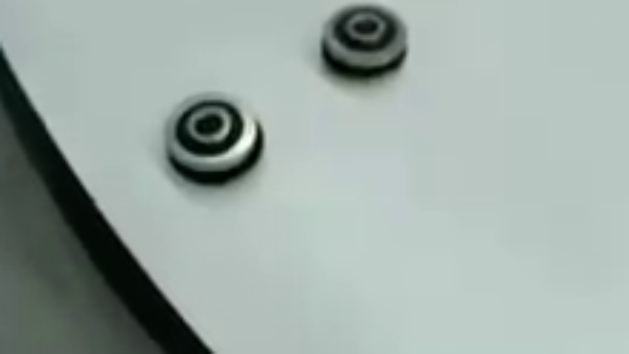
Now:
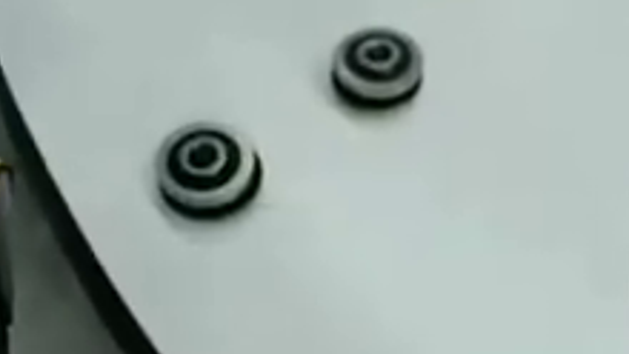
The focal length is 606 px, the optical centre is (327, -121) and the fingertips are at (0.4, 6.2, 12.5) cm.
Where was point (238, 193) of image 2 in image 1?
[243, 158]
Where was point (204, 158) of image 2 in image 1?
[210, 126]
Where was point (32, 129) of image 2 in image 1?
[39, 112]
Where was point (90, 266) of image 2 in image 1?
[101, 237]
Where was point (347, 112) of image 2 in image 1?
[337, 82]
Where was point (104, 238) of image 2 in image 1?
[115, 205]
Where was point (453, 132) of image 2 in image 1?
[439, 102]
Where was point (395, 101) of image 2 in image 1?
[382, 69]
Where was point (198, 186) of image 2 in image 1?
[205, 153]
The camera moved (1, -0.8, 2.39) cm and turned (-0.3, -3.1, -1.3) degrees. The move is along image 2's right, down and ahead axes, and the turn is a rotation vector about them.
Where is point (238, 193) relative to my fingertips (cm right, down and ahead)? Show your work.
In image 1: (243, 158)
Lens distortion: too large to triangulate
Depth by eye ≈ 21.6 cm
Right of the camera ≈ -3.5 cm
Down from the camera ≈ 12.5 cm
From the fingertips = (right, down, depth) - fingertips = (-3.5, 12.5, 21.6) - (0.4, 6.2, 12.5) = (-3.9, 6.3, 9.1) cm
Would the fingertips close on that exact spot? no
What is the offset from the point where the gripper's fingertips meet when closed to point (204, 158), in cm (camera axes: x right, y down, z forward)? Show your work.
In image 1: (210, 126)
Lens distortion: too large to triangulate
Depth by eye ≈ 22.7 cm
Right of the camera ≈ -5.0 cm
Down from the camera ≈ 11.5 cm
From the fingertips = (right, down, depth) - fingertips = (-5.0, 11.5, 22.7) - (0.4, 6.2, 12.5) = (-5.4, 5.3, 10.2) cm
Would the fingertips close on that exact spot? no
